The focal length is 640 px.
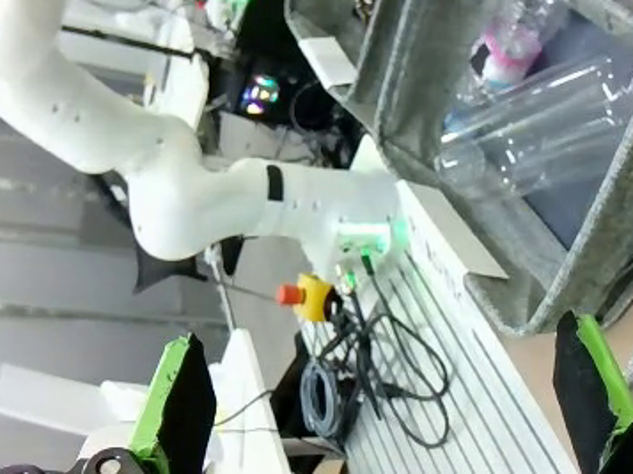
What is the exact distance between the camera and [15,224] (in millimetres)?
3688

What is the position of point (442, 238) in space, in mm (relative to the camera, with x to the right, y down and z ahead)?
(100, 2, 510)

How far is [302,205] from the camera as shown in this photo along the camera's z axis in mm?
954

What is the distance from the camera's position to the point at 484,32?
22.49 inches

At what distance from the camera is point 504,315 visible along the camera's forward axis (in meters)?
0.44

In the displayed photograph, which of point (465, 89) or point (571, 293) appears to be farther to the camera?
point (465, 89)

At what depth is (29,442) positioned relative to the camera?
285.8 centimetres

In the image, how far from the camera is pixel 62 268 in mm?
3672

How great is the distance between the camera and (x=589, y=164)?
18.62 inches

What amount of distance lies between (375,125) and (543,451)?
402mm

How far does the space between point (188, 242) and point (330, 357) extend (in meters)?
0.33

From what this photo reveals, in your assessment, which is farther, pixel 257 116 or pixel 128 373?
pixel 128 373

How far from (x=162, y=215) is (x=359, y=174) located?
0.32 metres

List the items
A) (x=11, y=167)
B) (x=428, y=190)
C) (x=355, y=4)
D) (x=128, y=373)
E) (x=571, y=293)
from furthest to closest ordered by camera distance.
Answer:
(x=11, y=167), (x=128, y=373), (x=355, y=4), (x=428, y=190), (x=571, y=293)

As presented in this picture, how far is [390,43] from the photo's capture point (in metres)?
0.63

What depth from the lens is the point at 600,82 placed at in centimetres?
46.5

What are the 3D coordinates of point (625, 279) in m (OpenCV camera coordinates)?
(0.211, 0.032, 0.411)

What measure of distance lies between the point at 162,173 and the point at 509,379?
50.6 centimetres

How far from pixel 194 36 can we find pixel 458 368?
1666 mm

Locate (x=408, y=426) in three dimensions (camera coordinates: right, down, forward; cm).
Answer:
(13.1, 27.6, 90.9)

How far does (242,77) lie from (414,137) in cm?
190.2

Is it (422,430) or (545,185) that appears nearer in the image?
(545,185)

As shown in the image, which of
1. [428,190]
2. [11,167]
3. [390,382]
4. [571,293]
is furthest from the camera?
[11,167]
